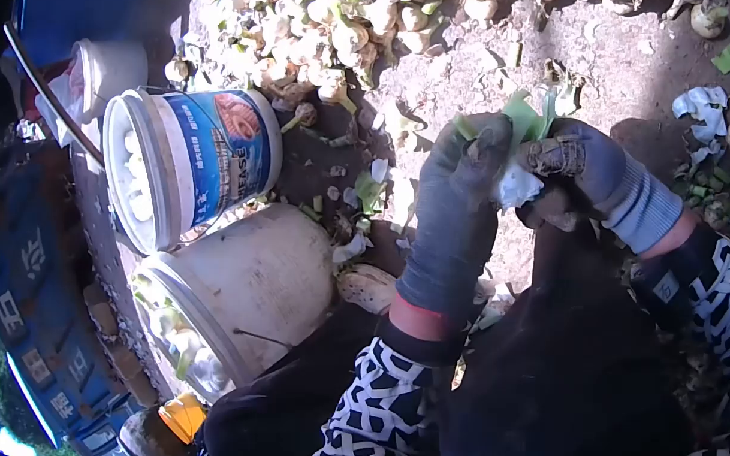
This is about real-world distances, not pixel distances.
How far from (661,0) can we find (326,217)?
709 mm

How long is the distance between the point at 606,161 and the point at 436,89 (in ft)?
1.226

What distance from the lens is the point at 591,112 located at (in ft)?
1.435

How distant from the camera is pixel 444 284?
0.283 meters

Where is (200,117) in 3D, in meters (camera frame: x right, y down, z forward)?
(-0.291, -0.171, 0.571)

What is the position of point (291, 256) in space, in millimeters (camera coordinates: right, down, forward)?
(-134, 52, 664)

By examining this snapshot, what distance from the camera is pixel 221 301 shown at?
1.722ft

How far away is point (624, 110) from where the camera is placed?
412 mm

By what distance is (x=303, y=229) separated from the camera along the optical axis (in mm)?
726

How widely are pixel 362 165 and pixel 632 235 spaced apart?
1.591 ft

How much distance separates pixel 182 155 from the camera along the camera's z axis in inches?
20.99

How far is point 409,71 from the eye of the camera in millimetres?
553

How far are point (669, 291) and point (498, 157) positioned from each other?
17.7cm

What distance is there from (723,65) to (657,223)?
36.5 centimetres

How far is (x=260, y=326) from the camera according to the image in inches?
22.38

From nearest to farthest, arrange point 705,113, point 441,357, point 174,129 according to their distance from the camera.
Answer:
point 441,357 < point 705,113 < point 174,129

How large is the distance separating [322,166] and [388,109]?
18.5 cm

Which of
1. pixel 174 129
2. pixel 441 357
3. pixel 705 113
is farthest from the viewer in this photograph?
pixel 174 129

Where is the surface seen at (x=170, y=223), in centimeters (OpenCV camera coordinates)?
(-32.1, 0.5, 54.3)

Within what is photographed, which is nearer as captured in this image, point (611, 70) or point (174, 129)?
point (611, 70)

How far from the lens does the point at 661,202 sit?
0.731 ft

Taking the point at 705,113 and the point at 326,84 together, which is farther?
the point at 326,84
